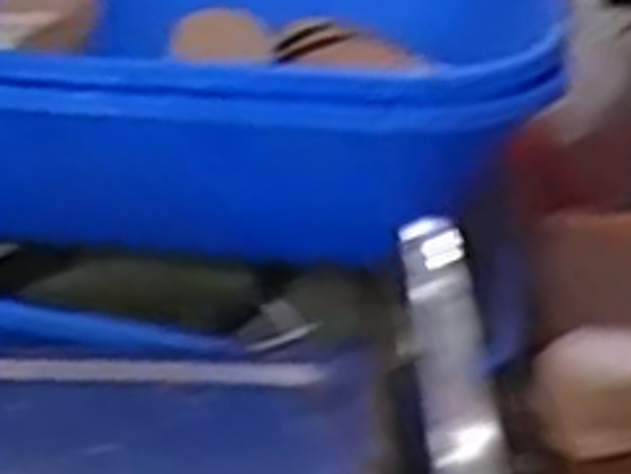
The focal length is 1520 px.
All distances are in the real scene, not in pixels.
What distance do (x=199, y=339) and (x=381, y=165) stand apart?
17.4 cm

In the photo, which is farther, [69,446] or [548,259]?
[548,259]

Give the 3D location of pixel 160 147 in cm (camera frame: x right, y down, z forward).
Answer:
(-10.5, -6.1, 102.6)

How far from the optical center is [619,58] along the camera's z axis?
197.2 cm

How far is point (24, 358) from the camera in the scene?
3.331 feet

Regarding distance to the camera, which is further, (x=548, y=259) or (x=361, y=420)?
(x=548, y=259)

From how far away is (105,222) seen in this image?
111.6 centimetres

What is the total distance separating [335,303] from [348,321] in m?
0.02

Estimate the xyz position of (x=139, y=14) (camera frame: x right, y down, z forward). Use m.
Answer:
(-0.168, -0.213, 1.449)

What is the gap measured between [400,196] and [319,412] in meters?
0.18

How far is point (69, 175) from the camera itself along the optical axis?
106.4 cm

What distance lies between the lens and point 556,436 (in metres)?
0.97

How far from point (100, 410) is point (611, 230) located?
0.50 m

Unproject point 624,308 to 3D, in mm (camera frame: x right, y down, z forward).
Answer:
(242, 56, 1192)

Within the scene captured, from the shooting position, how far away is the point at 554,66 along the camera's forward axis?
102.5cm

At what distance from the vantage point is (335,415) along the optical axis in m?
0.98

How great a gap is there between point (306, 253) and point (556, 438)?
0.855ft

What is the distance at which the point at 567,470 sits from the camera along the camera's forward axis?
3.104 feet

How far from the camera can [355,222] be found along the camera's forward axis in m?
1.10

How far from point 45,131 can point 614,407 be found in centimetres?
41.8
